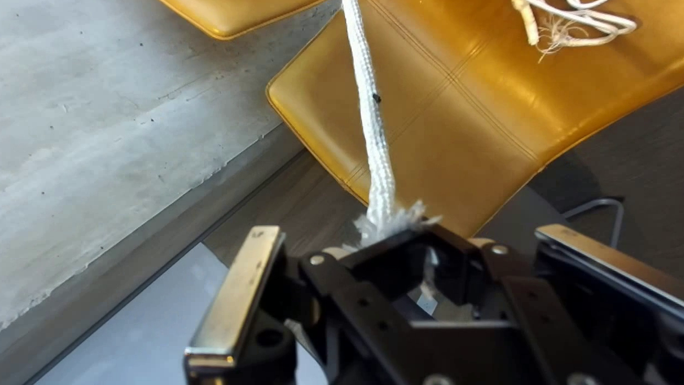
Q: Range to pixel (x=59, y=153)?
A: roughly 22.3 inches
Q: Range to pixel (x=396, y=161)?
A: roughly 23.9 inches
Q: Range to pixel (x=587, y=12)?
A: roughly 20.6 inches
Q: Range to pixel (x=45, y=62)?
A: roughly 23.7 inches
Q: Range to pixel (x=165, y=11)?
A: roughly 29.2 inches
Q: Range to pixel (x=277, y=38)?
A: roughly 33.6 inches
